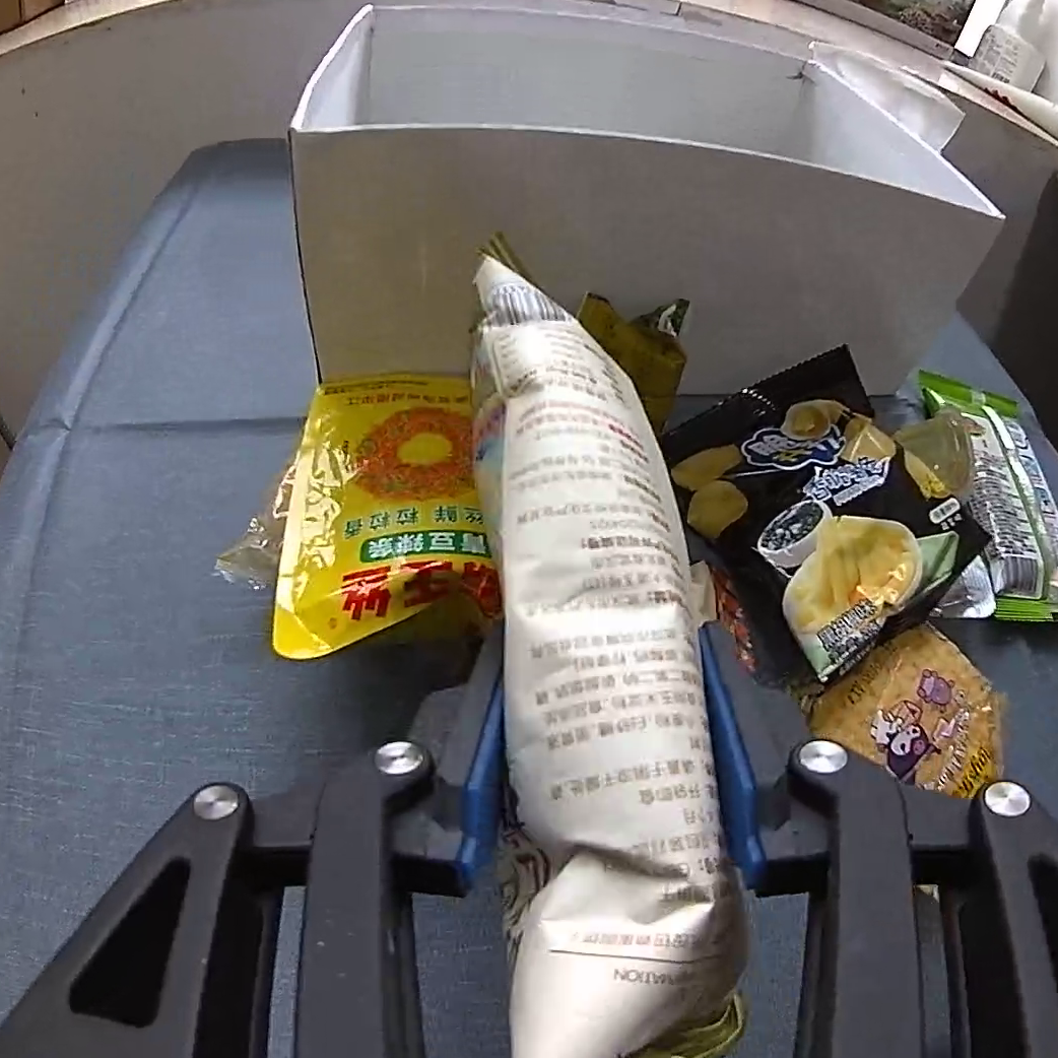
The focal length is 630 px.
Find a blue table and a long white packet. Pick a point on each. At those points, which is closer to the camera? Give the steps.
Blue table: pixel (116, 588), depth ≈ 16.9 cm
Long white packet: pixel (593, 588), depth ≈ 10.0 cm
Depths: 10.0 < 16.9
Answer: long white packet
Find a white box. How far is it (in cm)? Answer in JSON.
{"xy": [623, 233], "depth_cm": 20.1}
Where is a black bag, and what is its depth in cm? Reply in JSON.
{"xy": [827, 527], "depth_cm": 20.0}
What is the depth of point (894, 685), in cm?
19.1
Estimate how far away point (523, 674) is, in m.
0.092
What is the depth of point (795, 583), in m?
0.191
